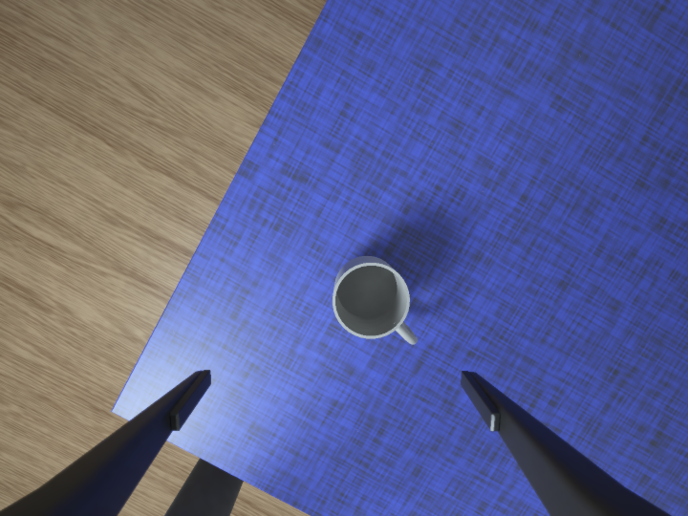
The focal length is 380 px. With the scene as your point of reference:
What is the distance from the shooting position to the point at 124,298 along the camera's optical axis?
52.74 inches

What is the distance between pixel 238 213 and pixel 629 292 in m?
0.500

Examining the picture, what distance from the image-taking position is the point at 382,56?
1.480 ft

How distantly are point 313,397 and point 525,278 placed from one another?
309mm

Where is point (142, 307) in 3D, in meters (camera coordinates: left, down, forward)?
(0.714, 0.175, 1.342)

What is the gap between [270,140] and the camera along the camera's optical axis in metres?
0.460

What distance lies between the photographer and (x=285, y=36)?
125.6cm

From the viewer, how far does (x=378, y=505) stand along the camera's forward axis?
50.4 centimetres

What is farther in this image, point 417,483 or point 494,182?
point 417,483

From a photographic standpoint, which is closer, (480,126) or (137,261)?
(480,126)

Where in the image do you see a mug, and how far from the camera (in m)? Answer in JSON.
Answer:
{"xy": [372, 299], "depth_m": 0.474}

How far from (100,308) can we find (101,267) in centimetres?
14.7

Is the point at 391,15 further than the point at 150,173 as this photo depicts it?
No

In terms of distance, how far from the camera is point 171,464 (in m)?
1.398

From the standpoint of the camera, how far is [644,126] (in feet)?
1.502

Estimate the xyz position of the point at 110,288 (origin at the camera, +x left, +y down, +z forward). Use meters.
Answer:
(0.825, 0.106, 1.336)

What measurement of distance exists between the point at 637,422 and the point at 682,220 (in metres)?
0.265

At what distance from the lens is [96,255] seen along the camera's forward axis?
1326 mm
